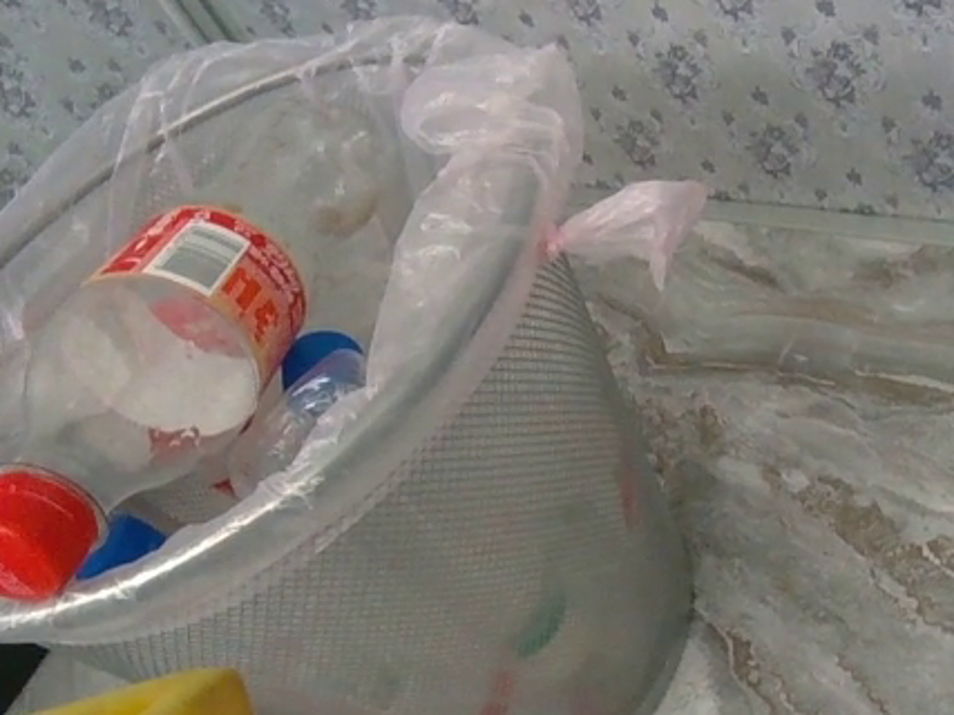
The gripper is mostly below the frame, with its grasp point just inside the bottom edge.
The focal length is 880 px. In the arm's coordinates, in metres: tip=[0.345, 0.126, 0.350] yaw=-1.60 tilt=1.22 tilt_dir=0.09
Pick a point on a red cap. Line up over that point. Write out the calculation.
Red cap: at (23, 532)
Spot straight below the gripper: below the picture
Gap right in the picture ≈ -0.154 m
Gap up in the picture ≈ 0.077 m
Picture right, in the arm's axes = (cos(yaw), sin(yaw)) = (cos(-1.60), sin(-1.60)) = (-0.029, -1.000)
Picture up, in the arm's axes = (-sin(yaw), cos(yaw)) = (1.000, -0.029)
Move = gap right × picture right + gap up × picture up = -0.154 × (-0.029, -1.000) + 0.077 × (1.000, -0.029) = (0.081, 0.152) m
New position = tip + move = (0.345, 0.126) + (0.081, 0.152) = (0.426, 0.278) m
Length of the move = √(0.081² + 0.152²) = 0.172 m
Lined up before the move (within 0.02 m)? 0.172 ≥ 0.02, so no
